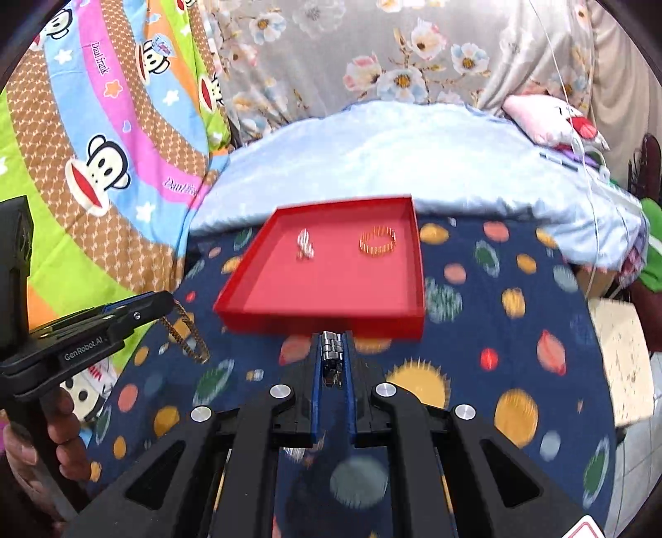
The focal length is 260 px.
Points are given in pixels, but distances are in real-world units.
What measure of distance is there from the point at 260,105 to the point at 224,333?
114.2 cm

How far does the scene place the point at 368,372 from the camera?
0.292 ft

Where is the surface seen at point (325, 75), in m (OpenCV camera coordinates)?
(-0.032, -0.881, 0.855)

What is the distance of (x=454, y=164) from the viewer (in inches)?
19.46

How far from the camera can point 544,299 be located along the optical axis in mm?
248

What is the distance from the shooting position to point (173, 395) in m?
0.260

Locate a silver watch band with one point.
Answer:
[332,352]

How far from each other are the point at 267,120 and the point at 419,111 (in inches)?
28.24

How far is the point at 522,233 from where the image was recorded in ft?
1.125

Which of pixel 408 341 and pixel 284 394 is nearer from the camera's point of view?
pixel 284 394

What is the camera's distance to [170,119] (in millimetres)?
605

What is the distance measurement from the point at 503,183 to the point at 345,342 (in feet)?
1.631

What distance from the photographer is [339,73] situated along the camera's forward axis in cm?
84.1

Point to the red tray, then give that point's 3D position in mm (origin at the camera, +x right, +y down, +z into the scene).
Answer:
[323, 321], at (-9, 43, 258)

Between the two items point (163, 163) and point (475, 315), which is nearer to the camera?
point (475, 315)

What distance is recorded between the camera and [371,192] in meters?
0.450

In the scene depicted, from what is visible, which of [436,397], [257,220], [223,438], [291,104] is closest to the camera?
[223,438]

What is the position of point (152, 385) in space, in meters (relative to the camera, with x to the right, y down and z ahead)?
(-0.257, 0.151, 0.275)

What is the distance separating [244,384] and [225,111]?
1104 mm
